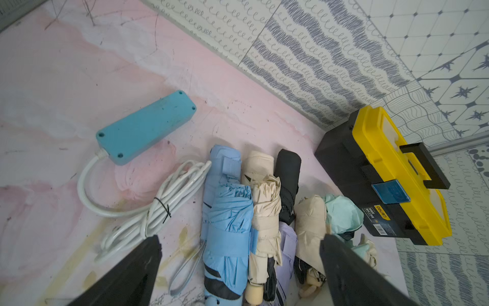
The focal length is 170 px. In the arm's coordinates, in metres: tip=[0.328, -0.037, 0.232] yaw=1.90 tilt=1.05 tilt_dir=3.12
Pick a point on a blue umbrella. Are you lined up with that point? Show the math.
Blue umbrella: at (227, 219)
Going straight down, the gripper lands at: (167, 246)
Gap right in the image ~ 0.061 m
Gap up in the image ~ 0.030 m
Image right, in the arm's axes = (cos(yaw), sin(yaw)) = (cos(1.90), sin(1.90)) = (-0.323, 0.946)
Image up, in the arm's axes = (-sin(yaw), cos(yaw)) = (-0.946, -0.323)
Move = gap right * image right + gap up * image up = 0.061 * (-0.323, 0.946) + 0.030 * (-0.946, -0.323) = (-0.048, 0.048) m
Target = tip + move = (0.328, -0.037) + (-0.048, 0.048) = (0.280, 0.011) m
Distance to move = sqrt((-0.048)**2 + 0.048**2) = 0.068 m
Lined up (within 0.02 m)? 0.068 >= 0.02, so no
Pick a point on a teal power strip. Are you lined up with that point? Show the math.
Teal power strip: at (145, 126)
Going straight down, the gripper lands at: (167, 246)
Gap right in the image ~ -0.067 m
Gap up in the image ~ 0.155 m
Image right, in the arm's axes = (cos(yaw), sin(yaw)) = (cos(1.90), sin(1.90)) = (-0.323, 0.946)
Image up, in the arm's axes = (-sin(yaw), cos(yaw)) = (-0.946, -0.323)
Move = gap right * image right + gap up * image up = -0.067 * (-0.323, 0.946) + 0.155 * (-0.946, -0.323) = (-0.125, -0.113) m
Target = tip + move = (0.328, -0.037) + (-0.125, -0.113) = (0.203, -0.150) m
Distance to move = sqrt((-0.125)**2 + (-0.113)**2) = 0.169 m
Lined up (within 0.02 m)? 0.169 >= 0.02, so no
